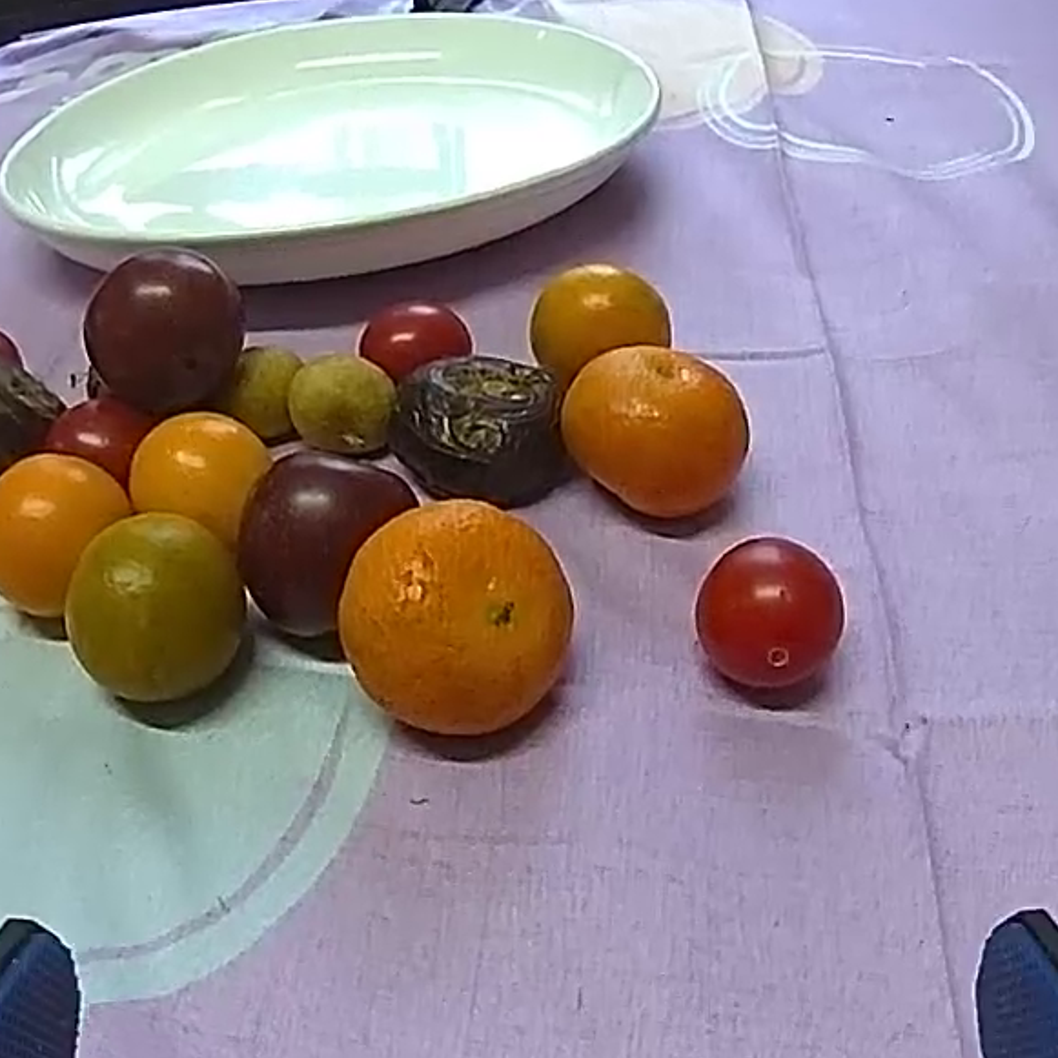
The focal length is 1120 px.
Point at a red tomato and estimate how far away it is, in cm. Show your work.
Pixel: (763, 598)
Endpoints: (770, 538), (770, 689)
Span in the image = 689 - 538 = 151 px
Real span ~ 3.0 cm
Distance from the camera = focal length * real span / span in the image = 1120 * 3.0 / 151 = 22.3 cm
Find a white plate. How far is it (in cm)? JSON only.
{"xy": [328, 146], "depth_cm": 43.4}
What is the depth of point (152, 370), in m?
0.266
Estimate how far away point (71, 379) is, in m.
0.324
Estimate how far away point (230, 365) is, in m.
0.279
